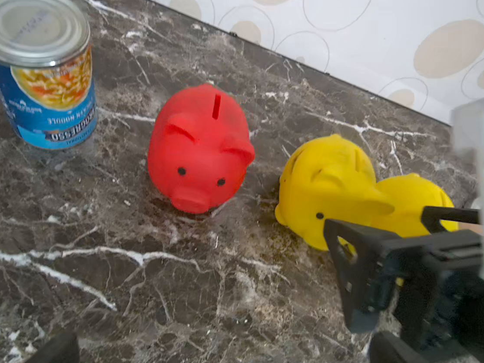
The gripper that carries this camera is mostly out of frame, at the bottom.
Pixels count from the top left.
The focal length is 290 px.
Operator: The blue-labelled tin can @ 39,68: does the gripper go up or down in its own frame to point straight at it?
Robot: up
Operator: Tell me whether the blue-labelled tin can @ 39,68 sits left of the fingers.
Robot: yes
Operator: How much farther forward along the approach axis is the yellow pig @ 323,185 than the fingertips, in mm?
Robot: 187 mm
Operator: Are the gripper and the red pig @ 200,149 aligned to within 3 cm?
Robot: yes
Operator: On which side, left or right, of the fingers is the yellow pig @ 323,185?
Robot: right
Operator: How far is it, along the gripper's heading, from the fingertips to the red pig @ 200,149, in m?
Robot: 0.173 m
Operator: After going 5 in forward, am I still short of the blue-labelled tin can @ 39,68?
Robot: yes
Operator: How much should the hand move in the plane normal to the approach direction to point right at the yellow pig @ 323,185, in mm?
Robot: 97 mm right and 41 mm down
